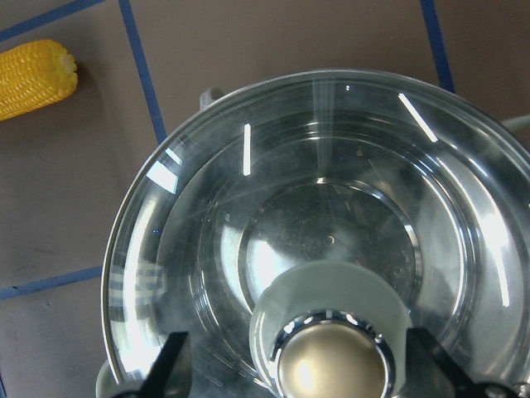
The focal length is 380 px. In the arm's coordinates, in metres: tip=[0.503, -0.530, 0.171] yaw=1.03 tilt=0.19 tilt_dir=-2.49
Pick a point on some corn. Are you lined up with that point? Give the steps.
Corn: at (37, 75)
Where the gripper would land: (296, 340)
Offset right in the picture: about -0.219 m
Offset up in the picture: about 0.159 m
Picture right, in the arm's axes = (cos(yaw), sin(yaw)) = (cos(1.03), sin(1.03)) = (0.515, 0.857)
Picture up, in the arm's axes = (-sin(yaw), cos(yaw)) = (-0.857, 0.515)
Move = offset right * picture right + offset up * picture up = -0.219 * (0.515, 0.857) + 0.159 * (-0.857, 0.515) = (-0.249, -0.106) m
Goal = tip + move = (0.503, -0.530) + (-0.249, -0.106) = (0.254, -0.636) m
Length of the move = sqrt((-0.249)^2 + (-0.106)^2) = 0.271 m
Lined up (within 0.02 m)? 0.271 >= 0.02, so no
